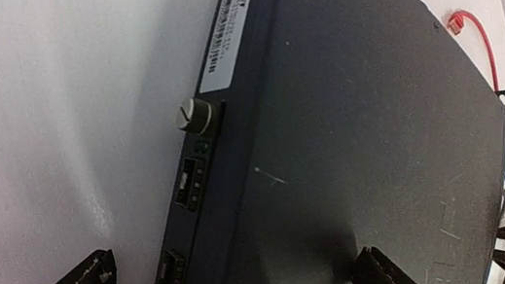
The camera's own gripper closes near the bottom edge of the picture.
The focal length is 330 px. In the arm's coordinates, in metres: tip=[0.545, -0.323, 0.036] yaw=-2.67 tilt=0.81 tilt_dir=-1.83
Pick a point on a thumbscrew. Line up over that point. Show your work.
Thumbscrew: at (194, 114)
Spot straight below the gripper: (233, 272)
Gap right in the image: about -0.015 m
Gap up in the image: about 0.048 m
Image right, in the arm's axes = (cos(yaw), sin(yaw)) = (cos(-2.67), sin(-2.67)) = (-0.891, -0.454)
Image up, in the arm's axes = (-sin(yaw), cos(yaw)) = (0.454, -0.891)
Move = gap right * image right + gap up * image up = -0.015 * (-0.891, -0.454) + 0.048 * (0.454, -0.891) = (0.035, -0.036) m
New position = tip + move = (0.545, -0.323) + (0.035, -0.036) = (0.580, -0.359) m
Length of the move = sqrt(0.035^2 + (-0.036)^2) = 0.050 m
Lined up before moving (within 0.02 m)? 0.050 >= 0.02, so no
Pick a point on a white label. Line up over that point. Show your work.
White label: at (242, 19)
Spot straight below the gripper: (233, 272)
Gap right in the image: about 0.000 m
Gap up in the image: about 0.077 m
Image right, in the arm's axes = (cos(yaw), sin(yaw)) = (cos(-2.67), sin(-2.67)) = (-0.891, -0.454)
Image up, in the arm's axes = (-sin(yaw), cos(yaw)) = (0.454, -0.891)
Move = gap right * image right + gap up * image up = 0.000 * (-0.891, -0.454) + 0.077 * (0.454, -0.891) = (0.035, -0.069) m
New position = tip + move = (0.545, -0.323) + (0.035, -0.069) = (0.580, -0.392) m
Length of the move = sqrt(0.035^2 + (-0.069)^2) = 0.077 m
Lined up before moving (within 0.02 m)? 0.077 >= 0.02, so no
